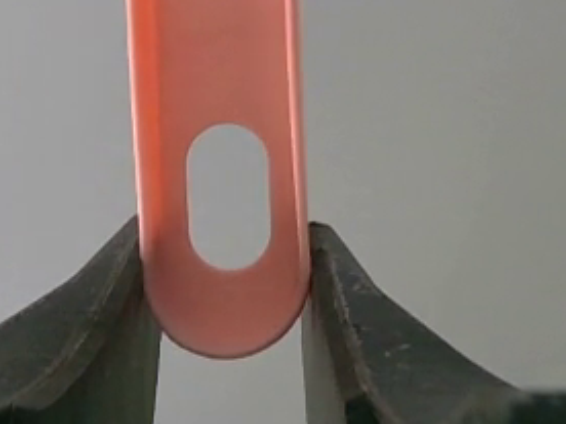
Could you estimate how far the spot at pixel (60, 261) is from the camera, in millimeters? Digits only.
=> 494
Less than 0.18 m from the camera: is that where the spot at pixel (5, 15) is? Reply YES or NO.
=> NO
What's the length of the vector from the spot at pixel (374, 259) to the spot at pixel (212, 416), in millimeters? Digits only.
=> 170
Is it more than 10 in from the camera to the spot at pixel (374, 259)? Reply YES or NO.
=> YES
